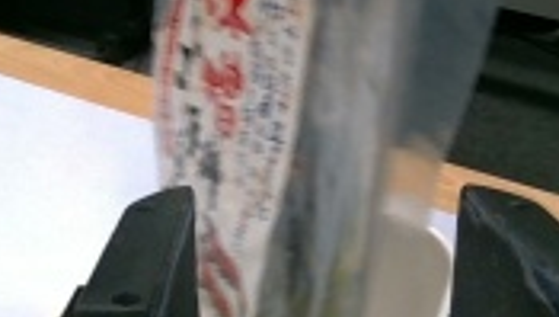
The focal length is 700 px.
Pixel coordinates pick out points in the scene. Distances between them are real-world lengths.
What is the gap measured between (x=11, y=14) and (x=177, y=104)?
5.515ft

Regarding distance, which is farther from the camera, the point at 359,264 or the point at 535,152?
the point at 535,152

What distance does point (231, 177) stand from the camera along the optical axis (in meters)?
0.194

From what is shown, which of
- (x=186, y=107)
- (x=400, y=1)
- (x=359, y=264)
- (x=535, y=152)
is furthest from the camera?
(x=535, y=152)

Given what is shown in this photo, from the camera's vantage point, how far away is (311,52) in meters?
0.157

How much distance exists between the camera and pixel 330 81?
15.2 centimetres

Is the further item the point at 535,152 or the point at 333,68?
the point at 535,152

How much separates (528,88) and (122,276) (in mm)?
1937

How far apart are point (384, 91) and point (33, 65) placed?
464 mm

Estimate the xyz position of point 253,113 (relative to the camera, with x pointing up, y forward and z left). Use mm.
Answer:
(12, 182, 7)

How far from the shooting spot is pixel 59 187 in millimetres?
415

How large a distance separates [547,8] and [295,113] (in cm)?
164.3

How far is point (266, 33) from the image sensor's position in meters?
0.173

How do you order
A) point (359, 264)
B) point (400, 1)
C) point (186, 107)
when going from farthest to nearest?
point (186, 107) → point (359, 264) → point (400, 1)

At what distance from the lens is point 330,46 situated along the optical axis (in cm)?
15.0

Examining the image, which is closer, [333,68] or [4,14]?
[333,68]

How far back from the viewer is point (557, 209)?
18.15 inches

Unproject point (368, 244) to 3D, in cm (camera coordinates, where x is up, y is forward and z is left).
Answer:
(-1.8, 14.6, -1.9)

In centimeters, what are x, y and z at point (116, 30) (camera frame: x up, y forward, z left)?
(32.3, 177.3, 41.4)

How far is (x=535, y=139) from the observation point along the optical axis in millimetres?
1691

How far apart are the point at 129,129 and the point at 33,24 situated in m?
1.476

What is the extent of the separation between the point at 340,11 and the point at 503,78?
6.135ft

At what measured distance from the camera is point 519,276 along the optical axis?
8.0 centimetres
